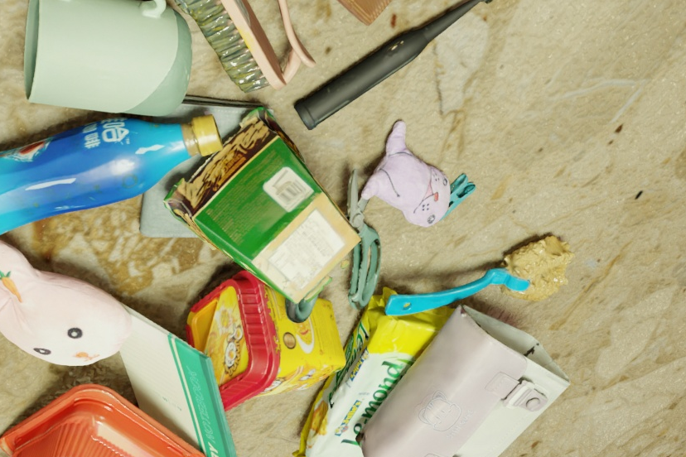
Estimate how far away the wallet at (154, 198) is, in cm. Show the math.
Edge pixels: (217, 98), (148, 237)
Real size across the view ≈ 13.5 cm
Apparent size = √((217 - 148)² + (237 - 98)²) = 155 px
Focal length ≈ 760 px
Depth = focal length × real size / apparent size = 760 × 13.5 / 155 = 66.2 cm
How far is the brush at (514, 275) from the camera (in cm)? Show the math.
Edge pixels: (387, 314), (568, 245)
Real size across the view ≈ 21.0 cm
Apparent size = √((568 - 387)² + (314 - 245)²) = 194 px
Depth = focal length × real size / apparent size = 760 × 21.0 / 194 = 82.3 cm
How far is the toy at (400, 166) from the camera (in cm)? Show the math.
Edge pixels: (402, 120), (363, 199)
Real size across the view ≈ 8.6 cm
Apparent size = √((402 - 363)² + (199 - 120)²) = 88 px
Depth = focal length × real size / apparent size = 760 × 8.6 / 88 = 74.3 cm
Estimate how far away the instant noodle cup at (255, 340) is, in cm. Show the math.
Edge pixels: (212, 366), (330, 302)
Real size across the view ≈ 13.1 cm
Apparent size = √((330 - 212)² + (366 - 302)²) = 134 px
Depth = focal length × real size / apparent size = 760 × 13.1 / 134 = 74.3 cm
